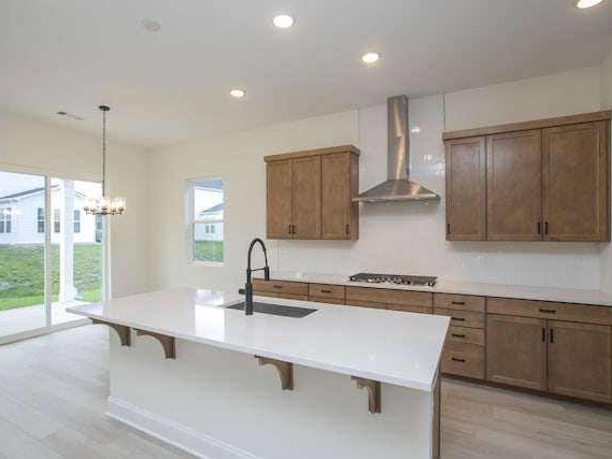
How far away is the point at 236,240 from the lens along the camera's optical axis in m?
5.10

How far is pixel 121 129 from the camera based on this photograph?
483 centimetres

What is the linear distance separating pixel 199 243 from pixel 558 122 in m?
4.93

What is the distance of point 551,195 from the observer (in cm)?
298

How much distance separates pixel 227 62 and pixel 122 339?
2.39 m

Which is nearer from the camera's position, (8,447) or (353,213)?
(8,447)

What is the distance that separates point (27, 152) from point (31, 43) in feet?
7.83

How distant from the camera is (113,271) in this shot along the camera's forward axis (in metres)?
5.41

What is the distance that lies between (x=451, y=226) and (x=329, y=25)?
2136 mm

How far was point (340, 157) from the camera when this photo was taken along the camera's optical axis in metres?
3.90

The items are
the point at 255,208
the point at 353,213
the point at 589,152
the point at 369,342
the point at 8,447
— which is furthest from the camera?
the point at 255,208

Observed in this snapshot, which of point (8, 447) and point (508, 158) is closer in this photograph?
point (8, 447)

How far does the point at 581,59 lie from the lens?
298 cm

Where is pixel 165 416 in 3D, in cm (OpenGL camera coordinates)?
(-96, -128, -231)

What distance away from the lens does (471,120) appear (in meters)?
3.56

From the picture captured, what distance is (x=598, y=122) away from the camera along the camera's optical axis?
9.27 feet

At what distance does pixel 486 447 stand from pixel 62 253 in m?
5.47

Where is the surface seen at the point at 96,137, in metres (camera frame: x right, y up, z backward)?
(-3.21, 1.42, -5.16)

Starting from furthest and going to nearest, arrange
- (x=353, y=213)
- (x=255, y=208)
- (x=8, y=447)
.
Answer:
(x=255, y=208) > (x=353, y=213) > (x=8, y=447)

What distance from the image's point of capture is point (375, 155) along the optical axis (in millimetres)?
4046

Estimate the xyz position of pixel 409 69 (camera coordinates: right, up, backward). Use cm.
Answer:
(94, 146, -313)

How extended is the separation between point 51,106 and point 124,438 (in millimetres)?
3717
